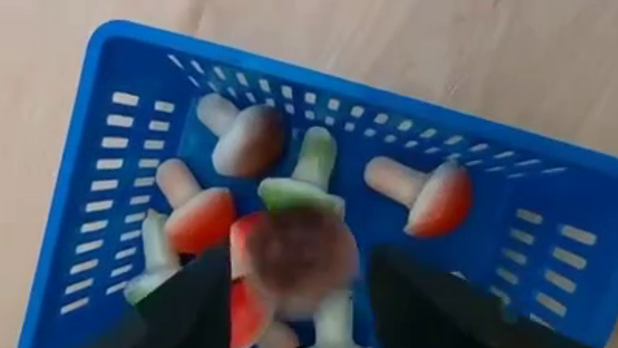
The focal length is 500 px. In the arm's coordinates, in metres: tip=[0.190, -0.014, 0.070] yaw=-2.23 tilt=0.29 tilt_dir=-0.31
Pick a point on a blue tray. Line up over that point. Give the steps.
Blue tray: at (99, 195)
Where the gripper would land: (298, 230)
Gap right in the picture: about -0.061 m
Gap up in the picture: about 0.012 m
Picture right, in the arm's axes = (cos(yaw), sin(yaw)) = (cos(-2.23), sin(-2.23)) = (-0.612, -0.790)
Picture up, in the arm's axes = (-sin(yaw), cos(yaw)) = (0.790, -0.612)
Move = gap right * picture right + gap up * picture up = -0.061 * (-0.612, -0.790) + 0.012 * (0.790, -0.612) = (0.047, 0.041) m
Goal = tip + move = (0.190, -0.014) + (0.047, 0.041) = (0.237, 0.027) m
Distance to move = sqrt(0.047^2 + 0.041^2) = 0.062 m
Lined up before moving (within 0.02 m)? 0.062 >= 0.02, so no
